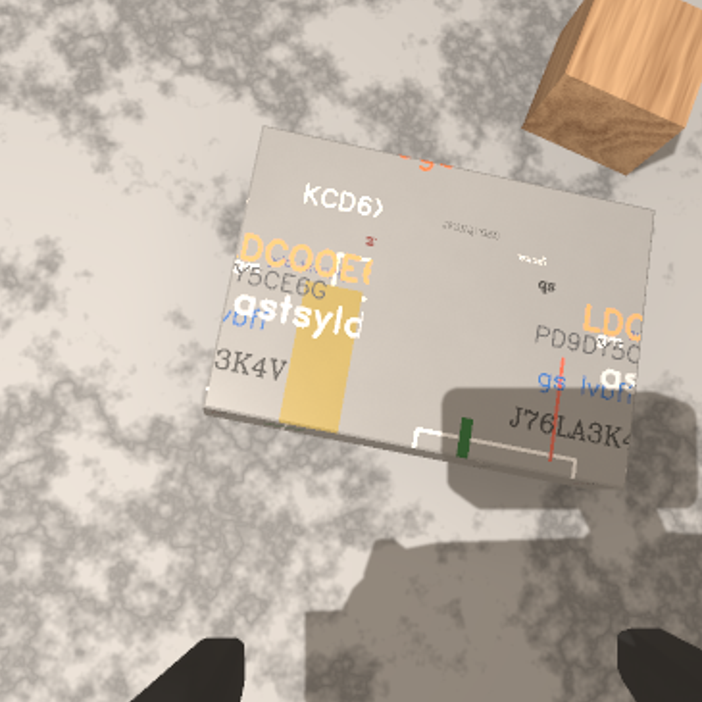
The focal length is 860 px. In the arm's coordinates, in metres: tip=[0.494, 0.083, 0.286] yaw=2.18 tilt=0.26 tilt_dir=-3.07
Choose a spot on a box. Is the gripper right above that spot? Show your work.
Box: at (433, 312)
Going straight down, the gripper lands at: (307, 557)
Offset right in the image ≈ 0.042 m
Offset up in the image ≈ 0.081 m
Image right, in the arm's axes = (cos(yaw), sin(yaw)) = (cos(2.18), sin(2.18)) = (-0.572, 0.820)
Image up, in the arm's axes = (-sin(yaw), cos(yaw)) = (-0.820, -0.572)
Move = offset right · image right + offset up · image up = 0.042 · (-0.572, 0.820) + 0.081 · (-0.820, -0.572) = (-0.090, -0.012) m
Target = tip + move = (0.494, 0.083) + (-0.090, -0.012) = (0.404, 0.071) m
Length of the move = √((-0.090)² + (-0.012)²) = 0.091 m
Lined up (within 0.02 m)? 0.091 ≥ 0.02, so no
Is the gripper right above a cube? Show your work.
Cube: at (624, 74)
Going straight down, the gripper lands at: (307, 557)
Offset right in the image ≈ 0.111 m
Offset up in the image ≈ 0.163 m
Image right, in the arm's axes = (cos(yaw), sin(yaw)) = (cos(2.18), sin(2.18)) = (-0.572, 0.820)
Image up, in the arm's axes = (-sin(yaw), cos(yaw)) = (-0.820, -0.572)
Move = offset right · image right + offset up · image up = 0.111 · (-0.572, 0.820) + 0.163 · (-0.820, -0.572) = (-0.197, -0.002) m
Target = tip + move = (0.494, 0.083) + (-0.197, -0.002) = (0.297, 0.081) m
Length of the move = √((-0.197)² + (-0.002)²) = 0.197 m
Lined up (within 0.02 m)? 0.197 ≥ 0.02, so no
